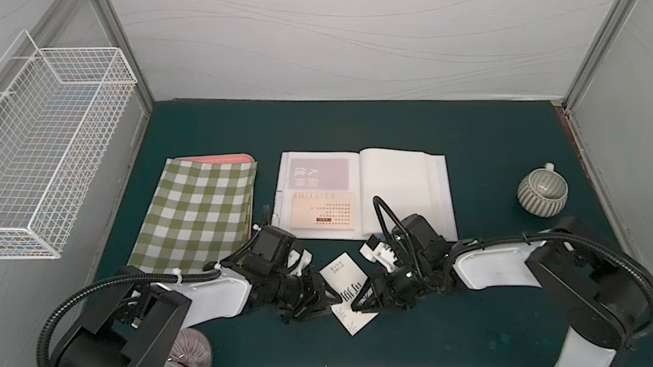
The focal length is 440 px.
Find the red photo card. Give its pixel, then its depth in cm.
(305, 174), 106.6 cm
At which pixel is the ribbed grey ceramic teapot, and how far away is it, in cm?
(543, 191), 103.7 cm
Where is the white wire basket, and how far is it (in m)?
(9, 177), 0.691 m
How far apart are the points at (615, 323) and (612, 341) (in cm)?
2.1
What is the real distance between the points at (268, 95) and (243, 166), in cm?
25.6
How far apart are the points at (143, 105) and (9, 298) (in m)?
0.617
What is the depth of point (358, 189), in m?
1.048
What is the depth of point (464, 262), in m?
0.676
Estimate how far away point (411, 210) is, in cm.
100.3
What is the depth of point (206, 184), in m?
1.061
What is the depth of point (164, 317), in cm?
46.1
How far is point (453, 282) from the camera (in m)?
0.704
